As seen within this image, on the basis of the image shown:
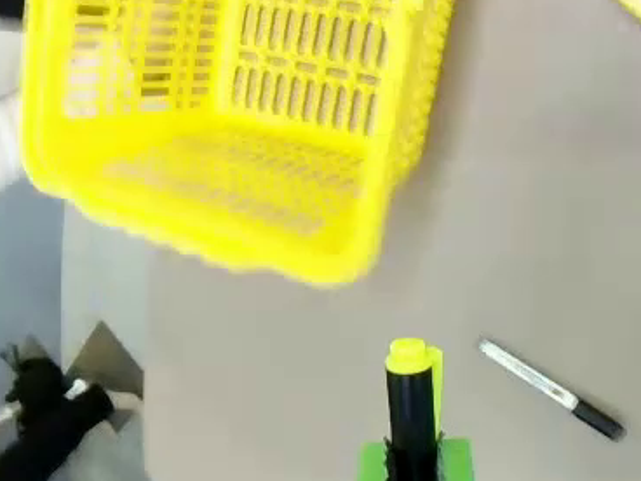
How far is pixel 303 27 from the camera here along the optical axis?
49.4 cm

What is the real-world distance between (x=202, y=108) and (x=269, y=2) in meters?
0.105

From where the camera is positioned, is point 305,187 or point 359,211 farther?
point 305,187

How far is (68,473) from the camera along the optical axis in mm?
2319

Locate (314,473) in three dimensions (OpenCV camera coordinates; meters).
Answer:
(-0.009, 0.233, 0.605)

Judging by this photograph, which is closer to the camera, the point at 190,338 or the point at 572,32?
the point at 572,32

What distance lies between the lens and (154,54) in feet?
1.518

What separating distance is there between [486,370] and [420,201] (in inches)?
5.91

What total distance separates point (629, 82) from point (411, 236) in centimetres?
20.7

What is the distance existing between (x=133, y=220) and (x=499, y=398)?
0.326 metres

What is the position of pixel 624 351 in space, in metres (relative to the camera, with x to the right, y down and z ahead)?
(0.236, 0.084, 0.445)

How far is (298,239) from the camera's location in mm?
343

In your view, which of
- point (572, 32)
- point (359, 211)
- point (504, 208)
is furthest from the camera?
point (504, 208)

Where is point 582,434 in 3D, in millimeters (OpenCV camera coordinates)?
(216, 161, 475)

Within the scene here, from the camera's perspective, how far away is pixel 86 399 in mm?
1907

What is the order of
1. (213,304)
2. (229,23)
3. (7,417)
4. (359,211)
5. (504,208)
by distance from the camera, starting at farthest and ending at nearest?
1. (7,417)
2. (213,304)
3. (229,23)
4. (504,208)
5. (359,211)

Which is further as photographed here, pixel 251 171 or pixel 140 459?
pixel 140 459

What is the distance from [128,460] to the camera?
2104mm

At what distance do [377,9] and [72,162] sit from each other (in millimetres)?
251

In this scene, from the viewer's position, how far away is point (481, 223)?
1.552 feet

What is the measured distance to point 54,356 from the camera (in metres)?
2.161

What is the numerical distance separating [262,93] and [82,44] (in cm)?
16.6

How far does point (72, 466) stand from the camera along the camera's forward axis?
2293 mm
